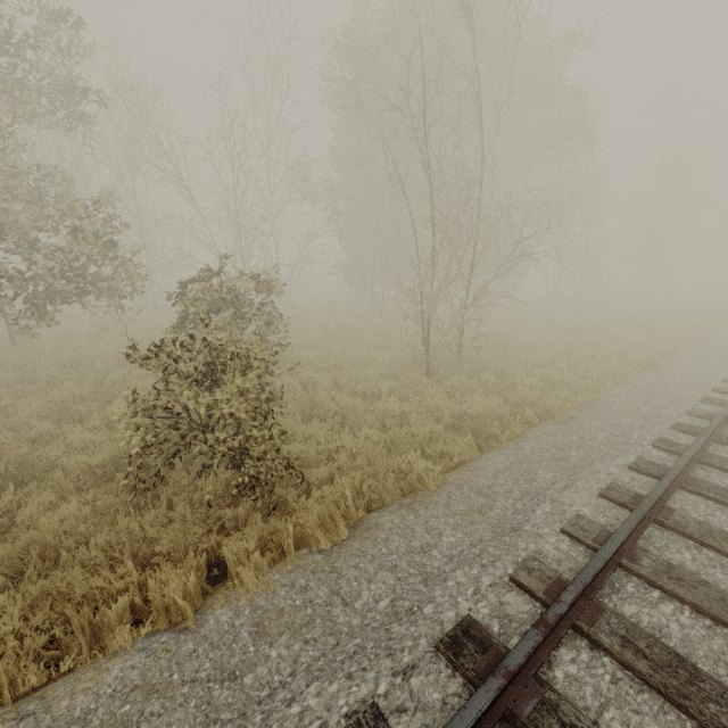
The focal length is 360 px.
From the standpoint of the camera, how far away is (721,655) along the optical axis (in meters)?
2.72

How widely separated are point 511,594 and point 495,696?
1.05 m

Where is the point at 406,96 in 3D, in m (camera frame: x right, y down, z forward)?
(0.89, -5.59, 7.60)

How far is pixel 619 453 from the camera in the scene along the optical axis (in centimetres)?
552

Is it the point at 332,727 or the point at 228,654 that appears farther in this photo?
the point at 228,654

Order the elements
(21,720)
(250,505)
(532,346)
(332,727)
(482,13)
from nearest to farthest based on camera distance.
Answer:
(332,727)
(21,720)
(250,505)
(532,346)
(482,13)

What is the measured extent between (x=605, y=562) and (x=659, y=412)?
17.3 ft

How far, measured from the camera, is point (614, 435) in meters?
6.35

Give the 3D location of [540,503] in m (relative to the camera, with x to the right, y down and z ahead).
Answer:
(2.17, 1.71, 4.47)

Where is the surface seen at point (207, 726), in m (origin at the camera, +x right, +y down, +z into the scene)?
(-1.04, 2.40, 2.42)

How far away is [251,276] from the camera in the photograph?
340 inches

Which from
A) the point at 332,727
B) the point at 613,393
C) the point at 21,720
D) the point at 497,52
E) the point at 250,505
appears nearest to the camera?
the point at 332,727

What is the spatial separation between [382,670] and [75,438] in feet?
20.1

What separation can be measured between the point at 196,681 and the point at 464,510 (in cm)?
309

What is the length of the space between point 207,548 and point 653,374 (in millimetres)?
11084

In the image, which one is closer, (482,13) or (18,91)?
(18,91)

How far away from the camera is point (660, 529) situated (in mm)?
3965

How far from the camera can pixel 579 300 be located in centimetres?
2408

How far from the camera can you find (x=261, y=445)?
4.67m

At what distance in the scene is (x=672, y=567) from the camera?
135 inches

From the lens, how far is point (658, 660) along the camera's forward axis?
8.64 feet

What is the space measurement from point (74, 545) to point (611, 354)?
13694 millimetres

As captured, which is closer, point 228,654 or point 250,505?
point 228,654
